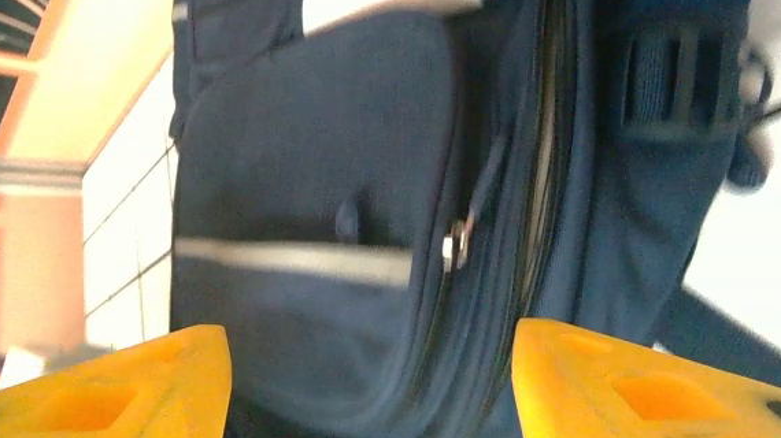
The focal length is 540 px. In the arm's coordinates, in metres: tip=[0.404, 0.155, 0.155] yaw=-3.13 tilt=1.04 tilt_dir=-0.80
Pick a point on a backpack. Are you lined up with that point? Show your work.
Backpack: at (456, 122)
Going straight down, the gripper lands at: (627, 315)
Offset right in the image ≈ -0.035 m
Offset up in the image ≈ 0.060 m
Image right, in the arm's axes = (cos(yaw), sin(yaw)) = (cos(-3.13), sin(-3.13)) = (-1.000, -0.012)
Image up, in the arm's axes = (-sin(yaw), cos(yaw)) = (0.012, -1.000)
Move = offset right · image right + offset up · image up = -0.035 · (-1.000, -0.012) + 0.060 · (0.012, -1.000) = (0.036, -0.060) m
Target = tip + move = (0.404, 0.155) + (0.036, -0.060) = (0.440, 0.095) m
Length of the move = √(0.036² + (-0.060)²) = 0.070 m
Lined up (within 0.02 m)? 0.070 ≥ 0.02, so no
